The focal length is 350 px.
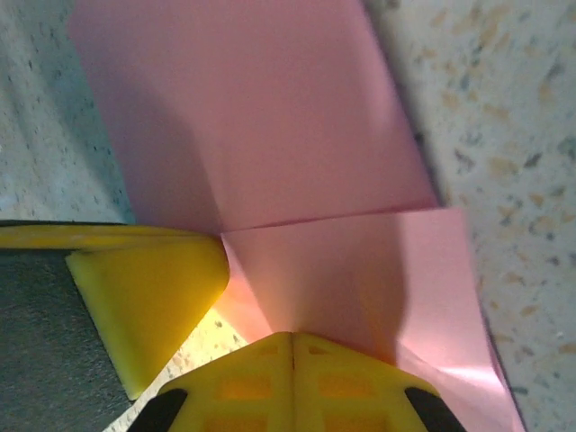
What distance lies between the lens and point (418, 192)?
0.229ft

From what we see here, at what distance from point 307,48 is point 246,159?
0.031 metres

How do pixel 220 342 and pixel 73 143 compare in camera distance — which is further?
pixel 73 143

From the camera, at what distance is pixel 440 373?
72 mm

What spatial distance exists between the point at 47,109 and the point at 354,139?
0.152 metres

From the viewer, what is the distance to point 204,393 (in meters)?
0.063

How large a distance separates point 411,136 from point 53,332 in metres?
0.081

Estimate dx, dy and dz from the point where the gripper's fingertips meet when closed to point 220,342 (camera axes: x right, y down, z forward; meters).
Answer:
(-0.024, 0.005, 0.020)

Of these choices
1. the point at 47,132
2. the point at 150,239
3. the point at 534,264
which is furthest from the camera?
the point at 47,132

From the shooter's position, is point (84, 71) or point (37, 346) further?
point (84, 71)

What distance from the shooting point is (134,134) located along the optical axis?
122 mm

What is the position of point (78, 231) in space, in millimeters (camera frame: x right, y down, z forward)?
(-59, 3, 97)

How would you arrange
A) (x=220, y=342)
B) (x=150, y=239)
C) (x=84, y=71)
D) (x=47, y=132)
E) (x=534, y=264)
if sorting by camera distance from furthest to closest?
(x=47, y=132)
(x=84, y=71)
(x=220, y=342)
(x=150, y=239)
(x=534, y=264)

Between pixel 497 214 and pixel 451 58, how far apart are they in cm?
2.9

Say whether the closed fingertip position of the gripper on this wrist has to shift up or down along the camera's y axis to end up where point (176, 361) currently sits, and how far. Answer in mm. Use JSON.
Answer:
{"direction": "down", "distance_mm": 18}

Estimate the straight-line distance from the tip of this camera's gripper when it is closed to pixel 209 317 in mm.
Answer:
35

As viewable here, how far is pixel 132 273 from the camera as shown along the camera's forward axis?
0.077 metres

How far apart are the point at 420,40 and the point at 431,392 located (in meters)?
0.064

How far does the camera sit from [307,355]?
0.251 feet

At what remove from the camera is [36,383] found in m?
0.069

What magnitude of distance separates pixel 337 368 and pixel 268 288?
0.031m

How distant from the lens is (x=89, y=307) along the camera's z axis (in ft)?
0.233

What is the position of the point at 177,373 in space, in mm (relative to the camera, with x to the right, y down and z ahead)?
(-42, 57, 130)

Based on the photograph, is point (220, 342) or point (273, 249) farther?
point (220, 342)

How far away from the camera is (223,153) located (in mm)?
98

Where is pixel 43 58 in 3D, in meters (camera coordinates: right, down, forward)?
(-0.108, -0.071, 0.153)

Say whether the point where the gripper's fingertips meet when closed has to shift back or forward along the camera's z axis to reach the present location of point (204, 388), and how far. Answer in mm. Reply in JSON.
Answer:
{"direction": "back", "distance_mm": 28}
